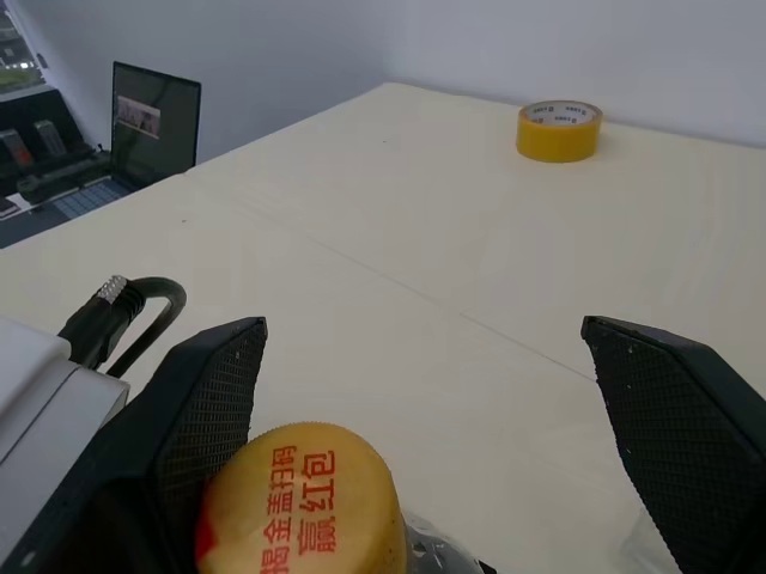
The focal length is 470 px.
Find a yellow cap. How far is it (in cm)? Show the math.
Pixel: (299, 502)
Edges: (204, 498), (397, 498)
Apparent span = 397 - 204 = 193 px
Real span ≈ 2.8 cm
Depth = focal length × real span / apparent span = 470 × 2.8 / 193 = 6.8 cm
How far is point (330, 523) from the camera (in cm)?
6.7
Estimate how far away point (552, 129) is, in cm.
47.6
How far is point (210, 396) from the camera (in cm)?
7.4
